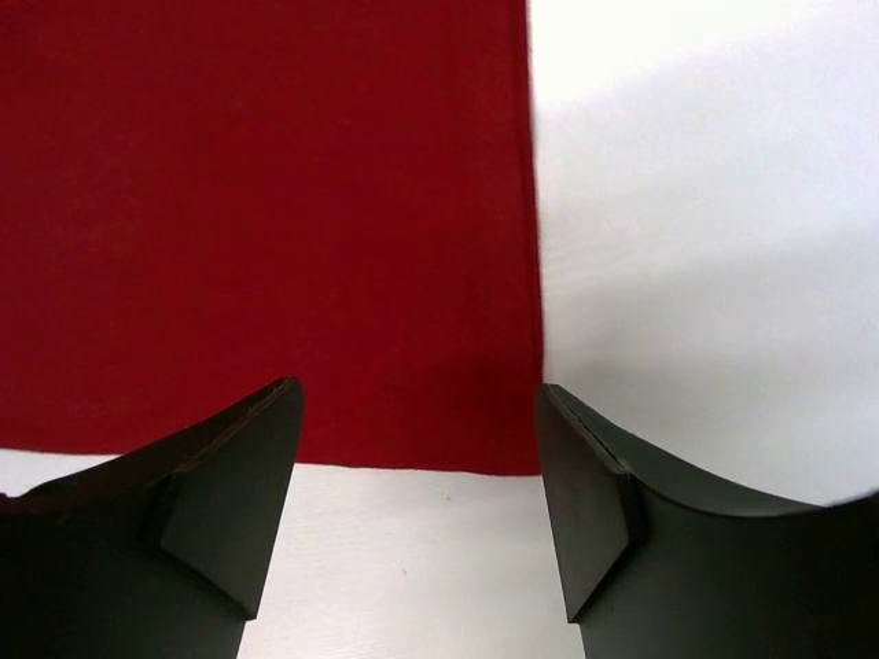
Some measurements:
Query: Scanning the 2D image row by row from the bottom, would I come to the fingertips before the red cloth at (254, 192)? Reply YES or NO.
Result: YES.
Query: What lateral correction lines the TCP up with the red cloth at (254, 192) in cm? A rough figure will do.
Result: left 8
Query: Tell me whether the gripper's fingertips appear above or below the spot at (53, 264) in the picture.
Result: Below.
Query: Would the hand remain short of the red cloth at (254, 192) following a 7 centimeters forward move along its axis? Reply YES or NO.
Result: YES.
